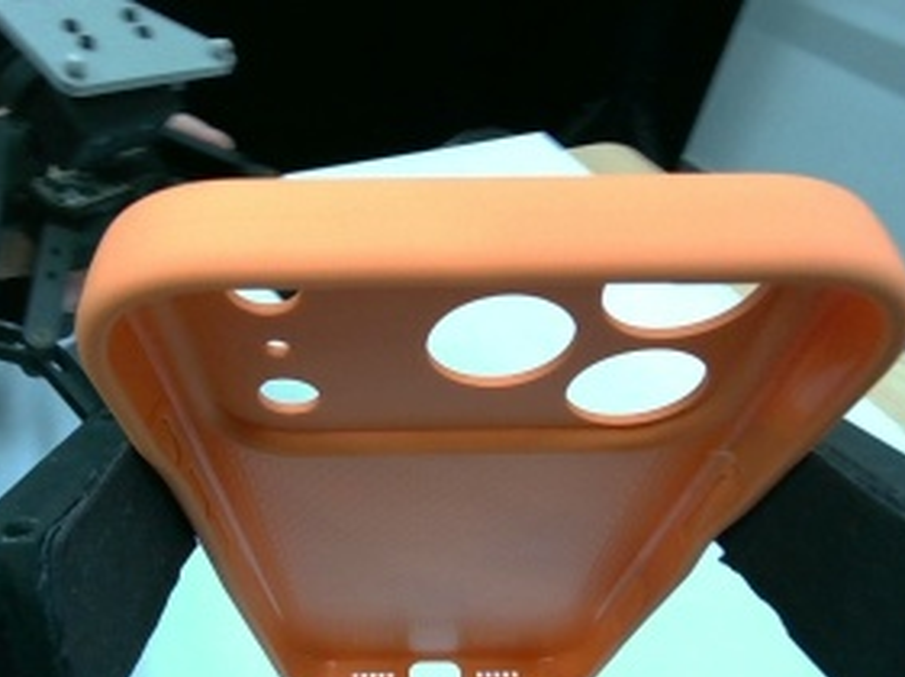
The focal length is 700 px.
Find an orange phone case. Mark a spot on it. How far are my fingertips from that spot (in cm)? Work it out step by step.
Where the fingertips would meet: pixel (450, 427), depth ≈ 11.2 cm
Orange phone case: pixel (455, 523), depth ≈ 9.9 cm
Forward = object depth - fingertip depth = 9.9 - 11.2 = -1.3 cm
Right of the fingertips ≈ 0.0 cm
Down from the fingertips ≈ 1.3 cm
Distance = √(forward² + right² + down²) = √((-1.3)² + 0.0² + 1.3²) = 1.8 cm
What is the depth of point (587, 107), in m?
1.462
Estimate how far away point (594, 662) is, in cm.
16.3
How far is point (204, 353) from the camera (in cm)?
7.1
